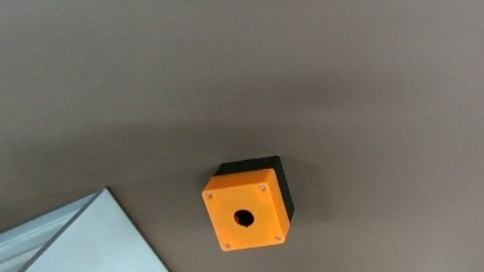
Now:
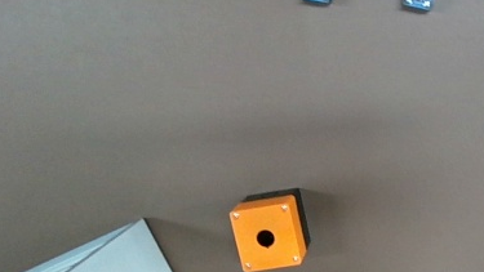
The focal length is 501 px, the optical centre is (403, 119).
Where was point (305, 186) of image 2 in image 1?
[286, 154]
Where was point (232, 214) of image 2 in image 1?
[205, 193]
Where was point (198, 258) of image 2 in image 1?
[171, 227]
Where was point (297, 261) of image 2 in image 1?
[280, 239]
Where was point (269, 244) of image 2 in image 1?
[248, 223]
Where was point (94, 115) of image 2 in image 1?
[31, 75]
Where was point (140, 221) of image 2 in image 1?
[102, 191]
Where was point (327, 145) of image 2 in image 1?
[309, 110]
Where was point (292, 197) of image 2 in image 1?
[271, 171]
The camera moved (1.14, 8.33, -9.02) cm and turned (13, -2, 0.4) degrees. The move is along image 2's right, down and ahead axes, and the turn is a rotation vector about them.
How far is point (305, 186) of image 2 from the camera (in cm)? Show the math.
In image 1: (286, 154)
Lens distortion: small
With the camera's turn undone = (286, 154) rotated by (-13, 2, -0.4) degrees = (300, 272)
Disparity in y = 272 - 186 = 86 px
Pixels from centre = 272 - 119 = 153 px
Depth = (focal length · move down - pixels from centre · move ahead) / disparity = (501 · 8.33 - 153 · (-9.02)) / 86 = (4173.33 - (-1380.06)) / 86 = 5553.39 / 86 = 64.6 cm
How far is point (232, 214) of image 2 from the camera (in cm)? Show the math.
In image 1: (205, 193)
Lens distortion: small
With the camera's turn undone = (205, 193) rotated by (-13, 2, -0.4) degrees = (214, 315)
Disparity in y = 315 - 214 = 101 px
Pixels from centre = 315 - 119 = 196 px
Depth = (focal length · move down - pixels from centre · move ahead) / disparity = (501 · 8.33 - 196 · (-9.02)) / 101 = (4173.33 - (-1767.92)) / 101 = 5941.25 / 101 = 58.8 cm
